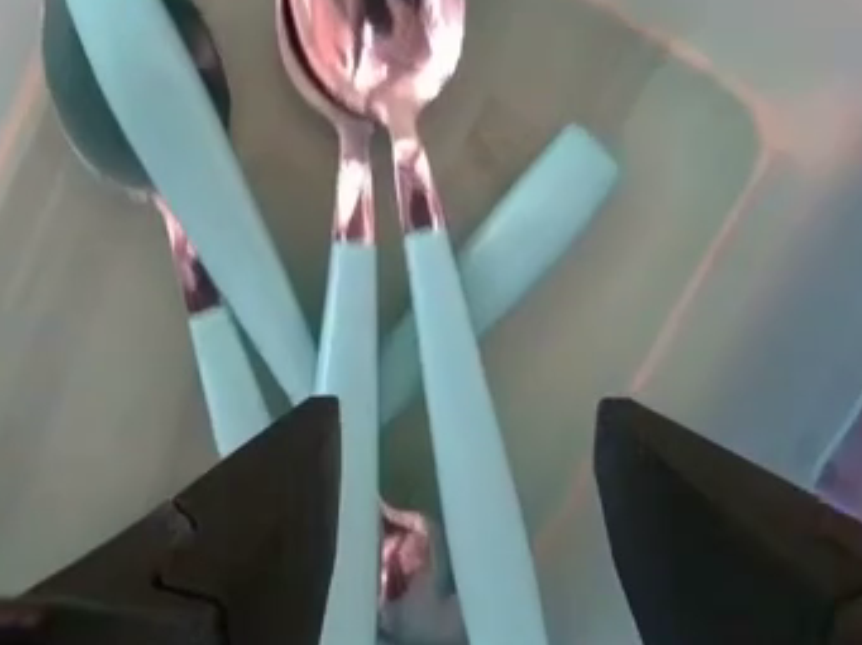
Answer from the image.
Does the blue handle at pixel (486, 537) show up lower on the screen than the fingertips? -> yes
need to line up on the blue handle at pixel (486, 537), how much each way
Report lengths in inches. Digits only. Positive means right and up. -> 0.4, -2.3
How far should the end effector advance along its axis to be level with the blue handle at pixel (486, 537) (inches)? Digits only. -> 2.2
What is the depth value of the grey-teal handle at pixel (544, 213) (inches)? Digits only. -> 7.9
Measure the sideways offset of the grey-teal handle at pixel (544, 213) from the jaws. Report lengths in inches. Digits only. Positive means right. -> 1.0
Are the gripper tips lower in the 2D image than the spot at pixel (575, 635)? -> no
